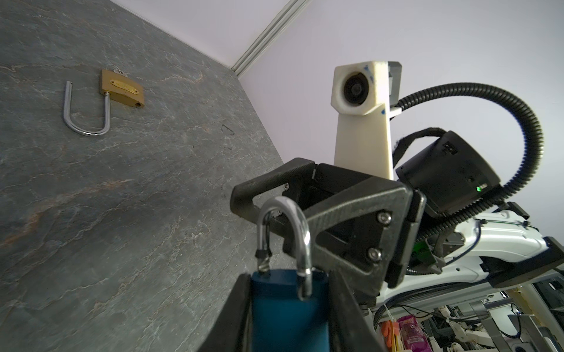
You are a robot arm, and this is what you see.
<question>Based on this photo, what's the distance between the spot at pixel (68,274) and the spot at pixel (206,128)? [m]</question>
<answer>Roughly 0.339 m in a straight line.</answer>
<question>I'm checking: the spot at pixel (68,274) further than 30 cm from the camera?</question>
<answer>no</answer>
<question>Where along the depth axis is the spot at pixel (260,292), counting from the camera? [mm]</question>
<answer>Roughly 88 mm.</answer>
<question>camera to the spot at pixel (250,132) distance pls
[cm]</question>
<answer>Looks like 64.3 cm.</answer>
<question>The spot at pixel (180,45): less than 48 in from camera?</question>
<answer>yes</answer>
